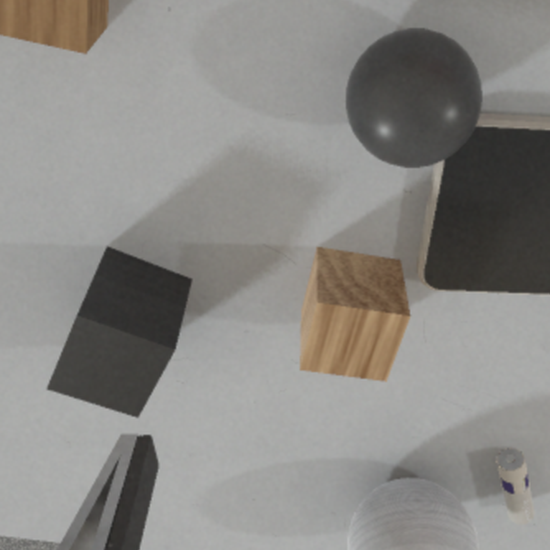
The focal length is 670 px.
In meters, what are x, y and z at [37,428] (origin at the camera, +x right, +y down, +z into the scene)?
(-0.118, 0.077, 0.346)

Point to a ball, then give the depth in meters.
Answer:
(414, 97), 0.187 meters

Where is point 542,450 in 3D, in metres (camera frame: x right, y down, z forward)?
(0.140, 0.092, 0.342)

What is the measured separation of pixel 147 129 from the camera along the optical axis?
242mm

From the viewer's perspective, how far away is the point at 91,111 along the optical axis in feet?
0.784

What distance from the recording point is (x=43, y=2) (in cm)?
19.2

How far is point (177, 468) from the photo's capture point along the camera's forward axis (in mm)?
361

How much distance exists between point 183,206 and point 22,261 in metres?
0.073

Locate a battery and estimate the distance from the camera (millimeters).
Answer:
[516,486], 338 millimeters

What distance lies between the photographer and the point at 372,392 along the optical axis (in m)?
0.320

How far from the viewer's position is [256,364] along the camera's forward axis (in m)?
0.312

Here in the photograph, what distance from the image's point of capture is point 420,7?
0.210 meters

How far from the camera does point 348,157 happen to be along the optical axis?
0.244 m

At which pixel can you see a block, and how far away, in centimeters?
(353, 315), 24.5 centimeters
